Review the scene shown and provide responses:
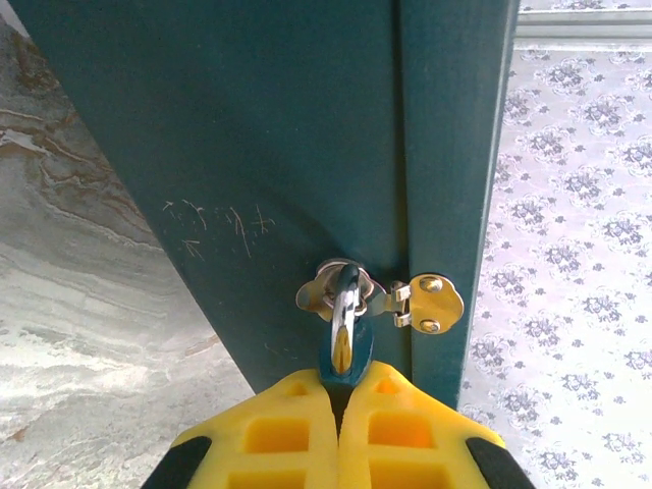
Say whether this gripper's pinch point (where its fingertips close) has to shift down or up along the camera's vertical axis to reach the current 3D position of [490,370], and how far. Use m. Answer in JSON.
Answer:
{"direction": "down", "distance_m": 0.161}

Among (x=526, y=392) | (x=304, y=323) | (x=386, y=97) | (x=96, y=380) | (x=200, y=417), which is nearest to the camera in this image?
(x=386, y=97)

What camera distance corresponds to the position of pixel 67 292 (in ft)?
0.417

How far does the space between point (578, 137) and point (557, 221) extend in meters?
0.139

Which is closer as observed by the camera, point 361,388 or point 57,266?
point 361,388

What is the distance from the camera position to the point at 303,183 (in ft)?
0.259

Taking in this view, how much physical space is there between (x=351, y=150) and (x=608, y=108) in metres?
0.715

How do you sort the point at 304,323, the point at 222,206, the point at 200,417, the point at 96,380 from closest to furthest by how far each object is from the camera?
the point at 222,206, the point at 304,323, the point at 96,380, the point at 200,417

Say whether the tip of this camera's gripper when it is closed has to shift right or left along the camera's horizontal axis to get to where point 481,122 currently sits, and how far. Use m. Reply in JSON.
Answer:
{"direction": "right", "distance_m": 0.021}

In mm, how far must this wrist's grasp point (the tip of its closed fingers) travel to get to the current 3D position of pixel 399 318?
23

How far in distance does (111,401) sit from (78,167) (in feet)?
0.294

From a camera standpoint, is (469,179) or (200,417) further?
(200,417)

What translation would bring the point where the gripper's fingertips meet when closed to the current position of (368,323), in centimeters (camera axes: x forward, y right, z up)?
(0.7, 0.8, 1.6)

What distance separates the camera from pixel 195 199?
0.090 metres

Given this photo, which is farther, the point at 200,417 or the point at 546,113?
the point at 546,113

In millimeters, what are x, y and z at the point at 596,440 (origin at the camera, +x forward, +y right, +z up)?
(550, 370, -272)

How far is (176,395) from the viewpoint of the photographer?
18.2 centimetres

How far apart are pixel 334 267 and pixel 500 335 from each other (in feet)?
2.011

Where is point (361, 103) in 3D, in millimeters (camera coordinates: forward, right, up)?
(64, 5, 23)

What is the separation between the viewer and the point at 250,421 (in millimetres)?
68

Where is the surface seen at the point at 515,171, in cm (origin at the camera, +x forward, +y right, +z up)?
(65.4, 30.4, 12.1)

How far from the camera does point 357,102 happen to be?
64mm

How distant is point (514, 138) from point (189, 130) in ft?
2.275

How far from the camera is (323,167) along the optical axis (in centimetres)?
7.5

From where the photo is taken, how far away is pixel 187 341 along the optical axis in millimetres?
180

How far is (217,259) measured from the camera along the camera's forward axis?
0.104 metres

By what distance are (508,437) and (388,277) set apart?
63.3 centimetres
